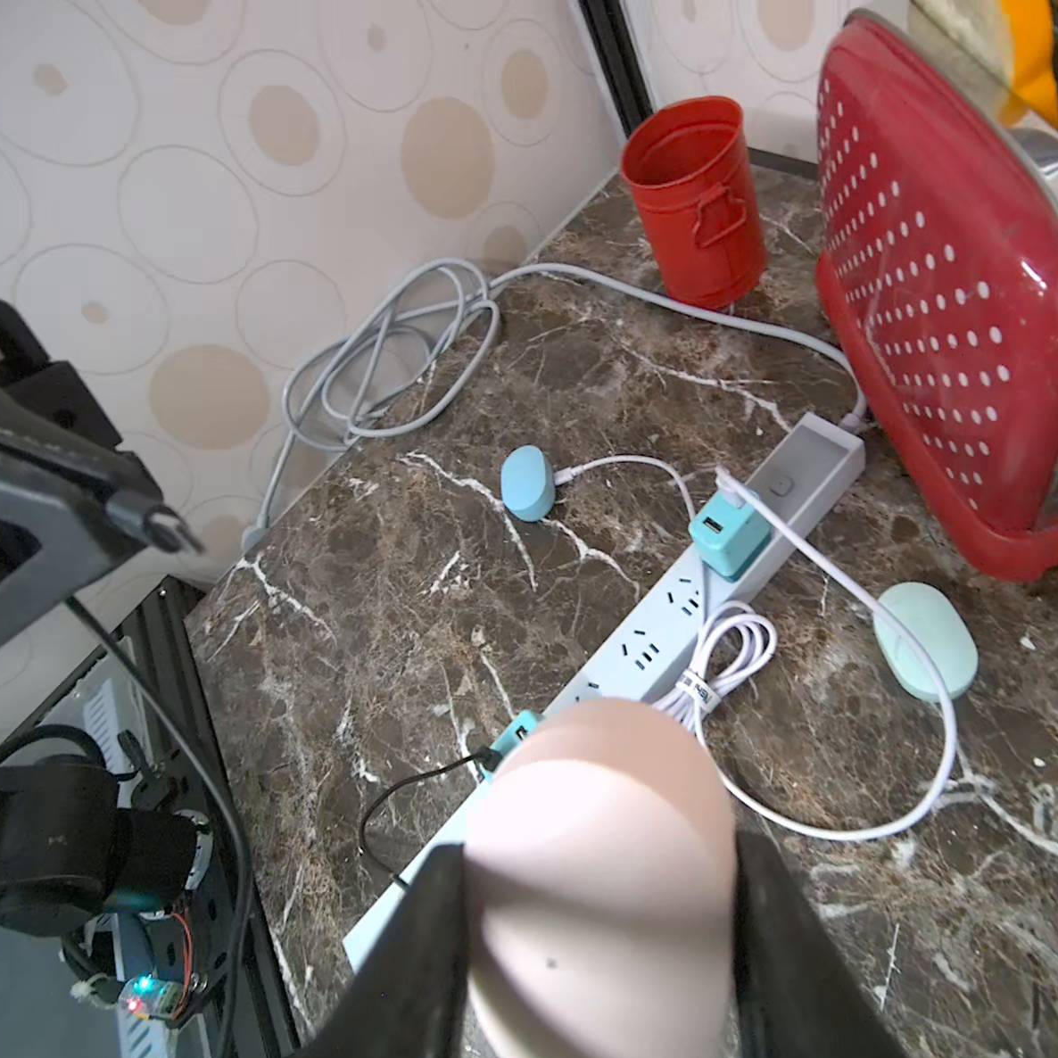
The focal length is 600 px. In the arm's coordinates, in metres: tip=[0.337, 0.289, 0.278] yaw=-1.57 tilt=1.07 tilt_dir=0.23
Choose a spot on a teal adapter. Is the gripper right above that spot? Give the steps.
Teal adapter: at (730, 533)
Spot straight below the gripper: (603, 873)
Offset right in the picture ≈ -0.001 m
Offset up in the picture ≈ 0.168 m
Picture right, in the arm's axes = (cos(yaw), sin(yaw)) = (cos(-1.57), sin(-1.57)) = (0.001, -1.000)
Picture up, in the arm's axes = (-sin(yaw), cos(yaw)) = (1.000, 0.001)
Move = offset right × picture right + offset up × picture up = -0.001 × (0.001, -1.000) + 0.168 × (1.000, 0.001) = (0.168, 0.001) m
Goal = tip + move = (0.337, 0.289) + (0.168, 0.001) = (0.505, 0.290) m
Length of the move = √(0.168² + 0.001²) = 0.168 m
Lined up (within 0.02 m)? 0.168 ≥ 0.02, so no
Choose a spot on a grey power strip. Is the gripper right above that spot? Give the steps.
Grey power strip: at (813, 466)
Spot straight below the gripper: (603, 873)
Offset right in the picture ≈ 0.050 m
Offset up in the picture ≈ 0.228 m
Picture right, in the arm's axes = (cos(yaw), sin(yaw)) = (cos(-1.57), sin(-1.57)) = (0.001, -1.000)
Picture up, in the arm's axes = (-sin(yaw), cos(yaw)) = (1.000, 0.001)
Move = offset right × picture right + offset up × picture up = 0.050 × (0.001, -1.000) + 0.228 × (1.000, 0.001) = (0.228, -0.050) m
Goal = tip + move = (0.337, 0.289) + (0.228, -0.050) = (0.565, 0.239) m
Length of the move = √(0.228² + (-0.050)²) = 0.233 m
Lined up (within 0.02 m)? 0.233 ≥ 0.02, so no
